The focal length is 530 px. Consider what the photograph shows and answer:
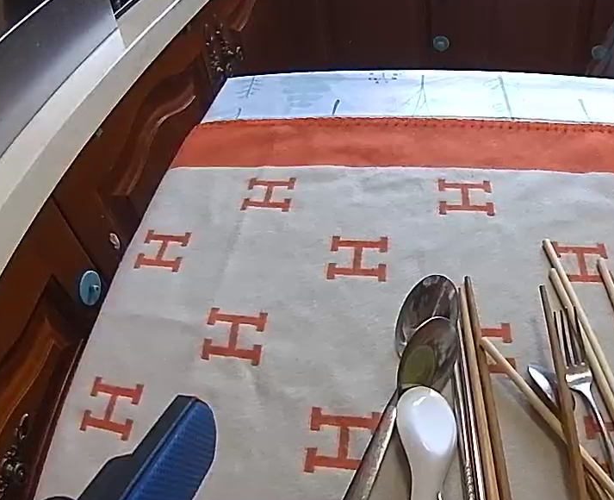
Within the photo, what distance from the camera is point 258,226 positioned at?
1.484 ft

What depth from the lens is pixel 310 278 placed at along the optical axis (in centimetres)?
40.6

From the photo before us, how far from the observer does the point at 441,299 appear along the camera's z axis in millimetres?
341

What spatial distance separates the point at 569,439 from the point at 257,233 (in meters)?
0.292

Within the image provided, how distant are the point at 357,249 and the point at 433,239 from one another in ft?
0.199

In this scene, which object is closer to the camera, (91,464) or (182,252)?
(91,464)

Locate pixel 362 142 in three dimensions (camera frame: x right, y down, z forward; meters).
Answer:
(0.053, -0.104, 0.504)

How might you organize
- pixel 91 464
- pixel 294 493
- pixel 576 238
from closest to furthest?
pixel 294 493 < pixel 91 464 < pixel 576 238

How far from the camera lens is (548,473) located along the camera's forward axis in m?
0.271

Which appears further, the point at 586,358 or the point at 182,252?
the point at 182,252

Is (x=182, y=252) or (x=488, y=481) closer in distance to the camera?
(x=488, y=481)

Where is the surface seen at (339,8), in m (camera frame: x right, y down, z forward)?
(0.055, -0.533, 1.088)

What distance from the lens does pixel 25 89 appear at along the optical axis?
0.460 metres

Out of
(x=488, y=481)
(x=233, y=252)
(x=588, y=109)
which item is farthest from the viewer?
(x=588, y=109)

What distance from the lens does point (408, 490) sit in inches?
11.23

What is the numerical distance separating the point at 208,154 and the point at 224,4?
375 millimetres

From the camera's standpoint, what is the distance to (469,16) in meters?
1.028

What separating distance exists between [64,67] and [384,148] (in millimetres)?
361

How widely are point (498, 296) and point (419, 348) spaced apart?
0.089 m

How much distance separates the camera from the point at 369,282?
392 millimetres

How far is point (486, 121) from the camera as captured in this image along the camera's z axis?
49.7cm

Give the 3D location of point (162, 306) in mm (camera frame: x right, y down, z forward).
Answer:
(-117, 44, 414)

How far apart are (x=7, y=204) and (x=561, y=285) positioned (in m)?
0.442
